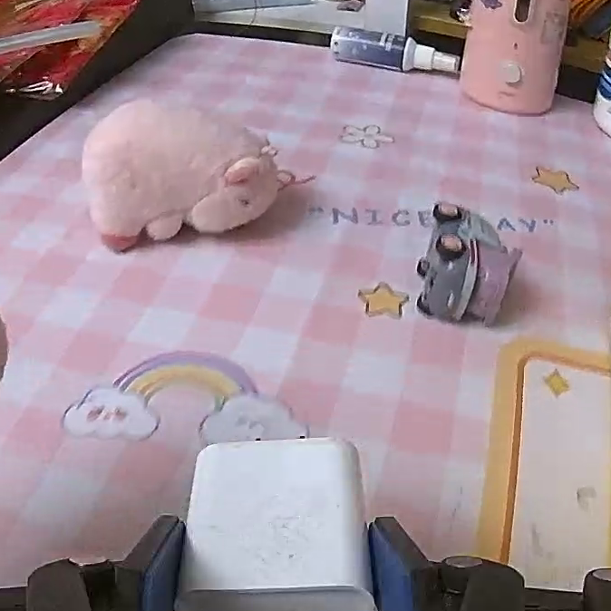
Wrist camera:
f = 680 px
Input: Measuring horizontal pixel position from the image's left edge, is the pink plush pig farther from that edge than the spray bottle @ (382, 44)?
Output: no
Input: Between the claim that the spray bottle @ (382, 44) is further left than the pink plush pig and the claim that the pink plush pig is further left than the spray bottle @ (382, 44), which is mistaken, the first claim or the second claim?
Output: the first claim
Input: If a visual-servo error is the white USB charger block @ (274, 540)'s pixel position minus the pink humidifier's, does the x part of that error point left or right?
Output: left
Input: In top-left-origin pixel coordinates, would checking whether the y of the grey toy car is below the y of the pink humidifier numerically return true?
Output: no
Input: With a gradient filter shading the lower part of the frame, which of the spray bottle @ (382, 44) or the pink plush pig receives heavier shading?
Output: the pink plush pig
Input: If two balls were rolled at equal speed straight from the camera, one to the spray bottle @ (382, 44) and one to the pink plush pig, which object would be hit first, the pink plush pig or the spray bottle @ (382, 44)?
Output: the pink plush pig
